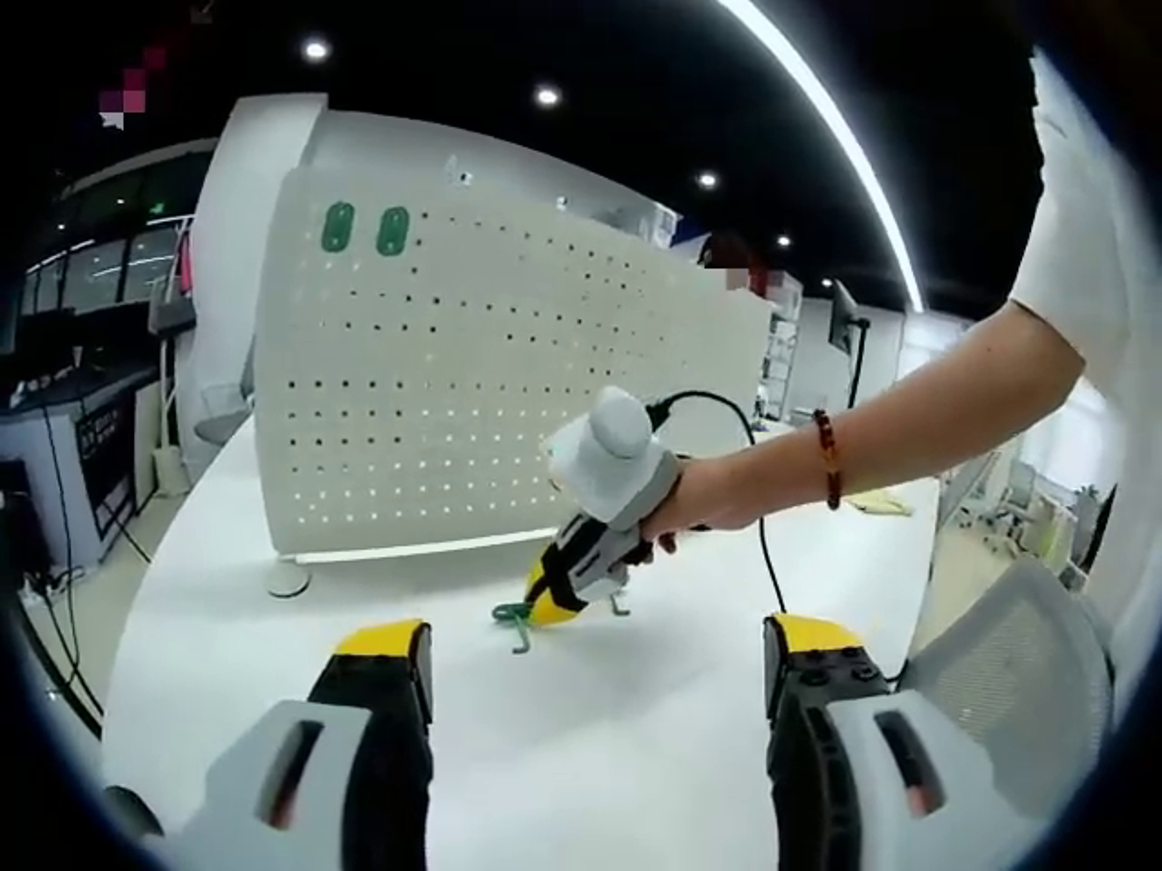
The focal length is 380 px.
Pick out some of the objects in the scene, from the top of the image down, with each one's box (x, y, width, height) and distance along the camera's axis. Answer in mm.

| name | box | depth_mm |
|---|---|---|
| white pegboard | [256, 169, 512, 384] | 312 |
| black monitor | [828, 281, 33, 75] | 1803 |
| beaded bracelet | [813, 408, 29, 102] | 200 |
| yellow object | [844, 490, 69, 25] | 781 |
| yellow object | [525, 557, 54, 69] | 281 |
| green metal hook | [492, 602, 40, 53] | 301 |

